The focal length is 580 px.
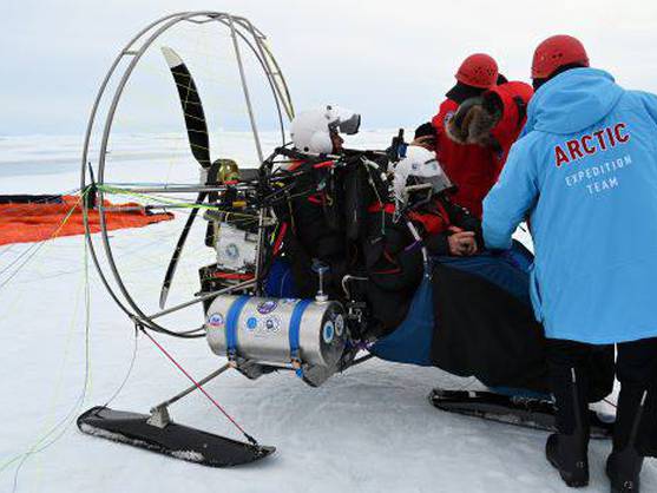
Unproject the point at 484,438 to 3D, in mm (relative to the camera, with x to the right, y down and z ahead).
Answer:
(834, 1027, 3068)

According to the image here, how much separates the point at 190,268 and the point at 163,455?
442 centimetres

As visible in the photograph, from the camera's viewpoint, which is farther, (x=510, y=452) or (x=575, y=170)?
(x=510, y=452)

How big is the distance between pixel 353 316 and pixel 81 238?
20.3 ft

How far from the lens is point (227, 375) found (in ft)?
13.3

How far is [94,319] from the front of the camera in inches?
206

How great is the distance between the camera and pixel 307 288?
333cm

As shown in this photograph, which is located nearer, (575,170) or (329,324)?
(575,170)

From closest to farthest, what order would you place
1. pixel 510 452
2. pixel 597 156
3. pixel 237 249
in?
pixel 597 156
pixel 510 452
pixel 237 249

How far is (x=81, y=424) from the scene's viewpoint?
335cm

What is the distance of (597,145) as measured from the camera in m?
2.21

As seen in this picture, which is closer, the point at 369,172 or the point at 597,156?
the point at 597,156

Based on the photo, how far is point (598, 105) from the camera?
2180 millimetres

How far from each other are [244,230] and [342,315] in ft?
2.57

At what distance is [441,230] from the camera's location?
3182 millimetres

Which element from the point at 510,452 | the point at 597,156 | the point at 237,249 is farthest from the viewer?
the point at 237,249

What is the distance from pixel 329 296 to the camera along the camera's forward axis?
3228mm

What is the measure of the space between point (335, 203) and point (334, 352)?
80 cm

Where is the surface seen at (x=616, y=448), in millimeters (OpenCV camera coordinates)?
(1277, 898, 2507)

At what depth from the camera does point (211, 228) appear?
154 inches

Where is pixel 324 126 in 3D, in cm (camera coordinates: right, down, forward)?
(-2, -69, 335)

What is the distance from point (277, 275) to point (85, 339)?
2.18 meters

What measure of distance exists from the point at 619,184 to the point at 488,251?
35.9 inches
